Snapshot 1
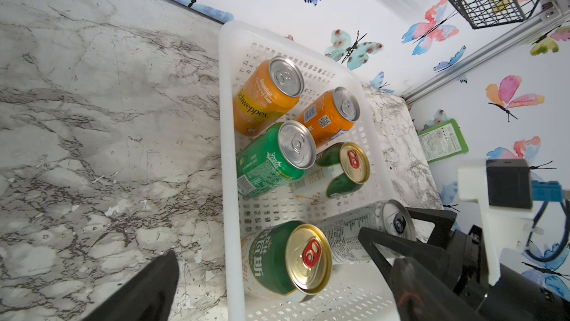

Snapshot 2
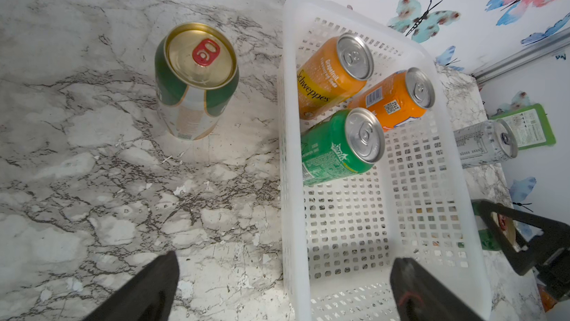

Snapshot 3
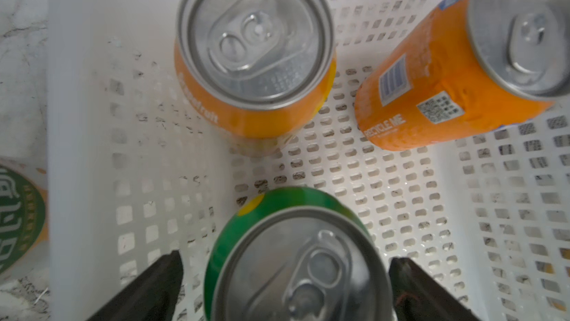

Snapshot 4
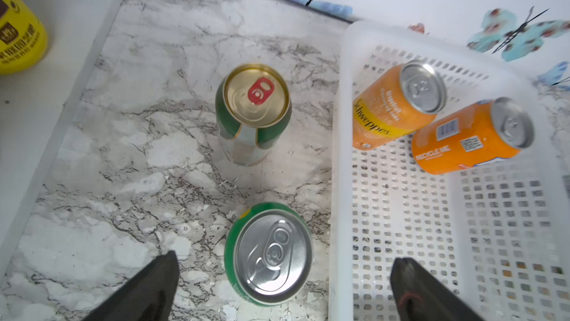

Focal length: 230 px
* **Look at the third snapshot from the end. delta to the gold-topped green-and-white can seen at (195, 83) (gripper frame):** 3 inches left, 2 inches up, 4 inches forward
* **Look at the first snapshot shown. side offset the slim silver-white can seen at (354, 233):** 3 inches right
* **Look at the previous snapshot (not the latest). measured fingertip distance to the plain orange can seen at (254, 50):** 3 inches
